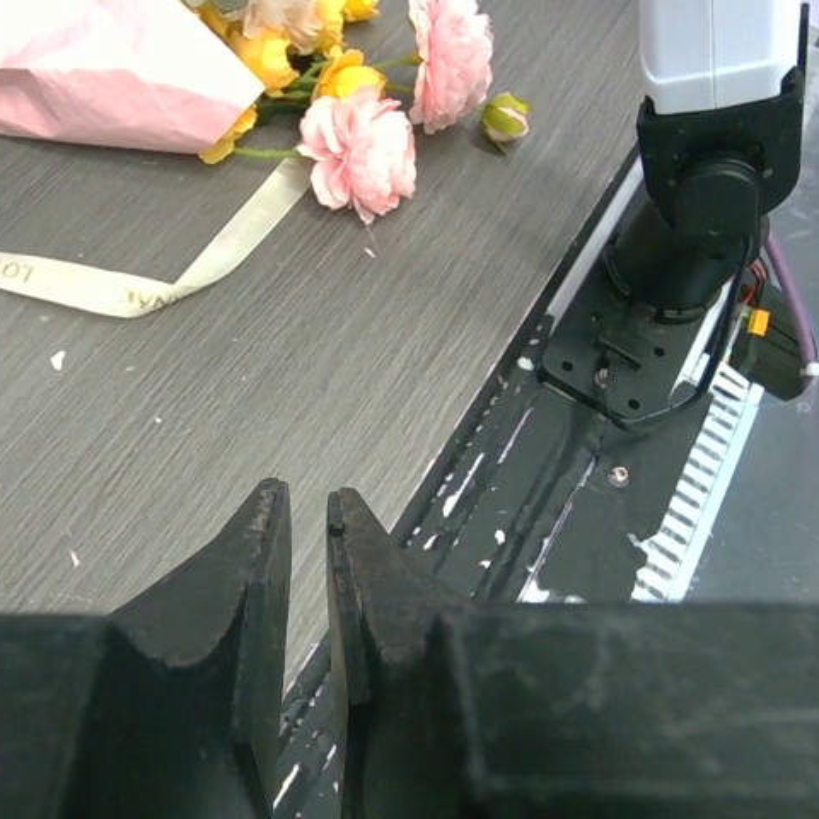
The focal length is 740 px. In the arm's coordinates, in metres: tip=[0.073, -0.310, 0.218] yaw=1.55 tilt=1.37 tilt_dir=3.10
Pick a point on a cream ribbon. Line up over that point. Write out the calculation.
Cream ribbon: at (118, 294)
Where the gripper would land: (259, 672)
Offset right in the picture ≈ -0.082 m
Offset up in the picture ≈ 0.185 m
Picture right, in the arm's axes = (cos(yaw), sin(yaw)) = (cos(1.55), sin(1.55)) = (0.021, 1.000)
Picture up, in the arm's axes = (-sin(yaw), cos(yaw)) = (-1.000, 0.021)
Move = offset right · picture right + offset up · picture up = -0.082 · (0.021, 1.000) + 0.185 · (-1.000, 0.021) = (-0.187, -0.078) m
Target = tip + move = (0.073, -0.310) + (-0.187, -0.078) = (-0.114, -0.388) m
Distance to move = √((-0.187)² + (-0.078)²) = 0.203 m
Lined up already (within 0.02 m)? 0.203 ≥ 0.02, so no
